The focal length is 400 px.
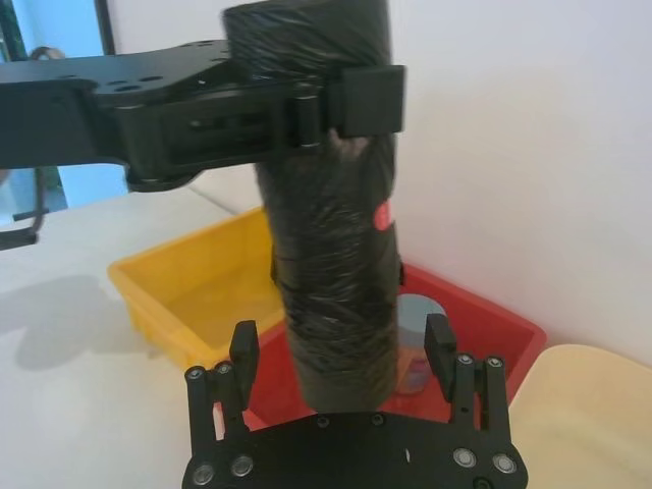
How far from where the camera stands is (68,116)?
0.129 metres

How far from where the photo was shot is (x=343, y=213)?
13.5 centimetres

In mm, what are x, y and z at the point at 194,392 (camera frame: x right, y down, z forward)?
(-40, 44, 119)

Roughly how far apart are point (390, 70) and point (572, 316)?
31.4cm

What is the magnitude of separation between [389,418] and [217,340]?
33.7 cm

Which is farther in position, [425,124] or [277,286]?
[277,286]

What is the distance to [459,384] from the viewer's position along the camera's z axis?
12.2cm

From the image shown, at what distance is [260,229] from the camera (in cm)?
50.6

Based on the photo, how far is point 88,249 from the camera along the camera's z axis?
52.4 cm

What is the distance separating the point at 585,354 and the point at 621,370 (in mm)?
27

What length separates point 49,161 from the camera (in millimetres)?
119

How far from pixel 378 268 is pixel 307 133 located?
57 mm

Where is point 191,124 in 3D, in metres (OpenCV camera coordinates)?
(-0.040, -0.035, 0.118)

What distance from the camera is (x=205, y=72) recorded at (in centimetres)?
12.9

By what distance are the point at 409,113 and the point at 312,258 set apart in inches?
11.30

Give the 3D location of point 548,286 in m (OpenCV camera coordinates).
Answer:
(0.196, 0.037, 0.353)

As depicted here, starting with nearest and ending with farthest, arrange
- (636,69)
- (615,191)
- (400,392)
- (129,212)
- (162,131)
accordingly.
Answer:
(162,131), (636,69), (615,191), (400,392), (129,212)

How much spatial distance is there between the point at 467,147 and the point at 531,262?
0.388 ft

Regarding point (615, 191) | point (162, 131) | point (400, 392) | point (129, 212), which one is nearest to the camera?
point (162, 131)

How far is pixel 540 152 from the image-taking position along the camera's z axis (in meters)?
0.320

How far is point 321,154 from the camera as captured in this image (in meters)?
0.139

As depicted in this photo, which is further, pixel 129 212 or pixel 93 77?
pixel 129 212
